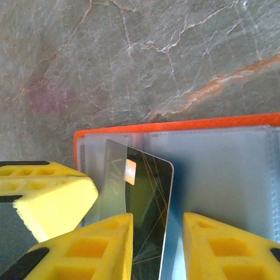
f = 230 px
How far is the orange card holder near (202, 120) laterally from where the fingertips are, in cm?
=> 1.9 to the right
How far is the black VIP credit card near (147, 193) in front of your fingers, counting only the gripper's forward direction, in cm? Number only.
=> 1.7
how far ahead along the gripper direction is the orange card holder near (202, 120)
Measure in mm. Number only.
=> 25
